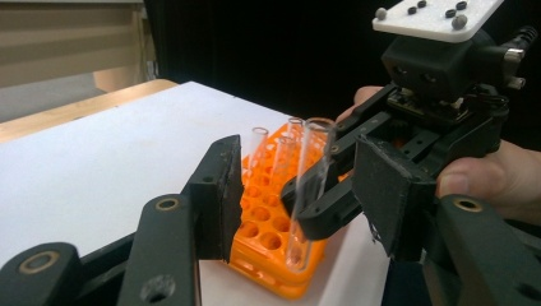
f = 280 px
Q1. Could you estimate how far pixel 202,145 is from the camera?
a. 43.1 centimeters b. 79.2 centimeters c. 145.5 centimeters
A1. a

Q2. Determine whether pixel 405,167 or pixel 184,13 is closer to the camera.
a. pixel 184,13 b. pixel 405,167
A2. b

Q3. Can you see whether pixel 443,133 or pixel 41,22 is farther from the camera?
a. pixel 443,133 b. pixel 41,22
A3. b

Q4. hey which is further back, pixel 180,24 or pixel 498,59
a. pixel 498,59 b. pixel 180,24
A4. b

